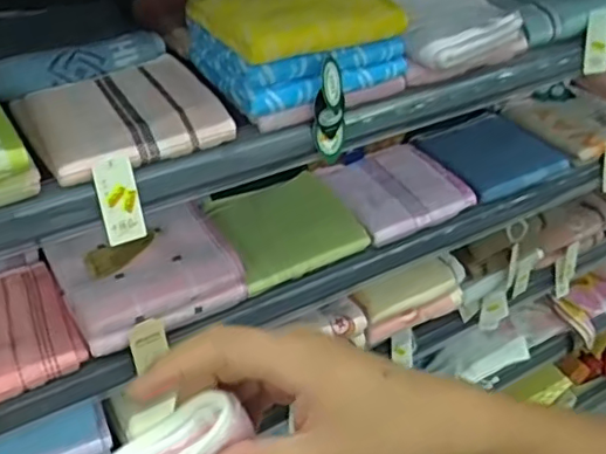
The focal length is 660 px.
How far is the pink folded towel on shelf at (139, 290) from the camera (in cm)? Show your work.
Edge pixels: (67, 305), (228, 244)
Actual size ≈ 20.8 cm
Apparent size = √((228 - 67)² + (305 - 244)²) = 172 px
Depth = focal length · actual size / apparent size = 660 · 20.8 / 172 = 79.8 cm
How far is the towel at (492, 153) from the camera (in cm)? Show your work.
Edge pixels: (413, 141), (571, 167)
Actual size ≈ 26.4 cm
Apparent size = √((571 - 413)² + (167 - 141)²) = 160 px
Depth = focal length · actual size / apparent size = 660 · 26.4 / 160 = 108.9 cm
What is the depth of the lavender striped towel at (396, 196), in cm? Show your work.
Edge pixels: (317, 172), (476, 204)
Actual size ≈ 24.3 cm
Apparent size = √((476 - 317)² + (204 - 172)²) = 162 px
Depth = focal length · actual size / apparent size = 660 · 24.3 / 162 = 99.0 cm
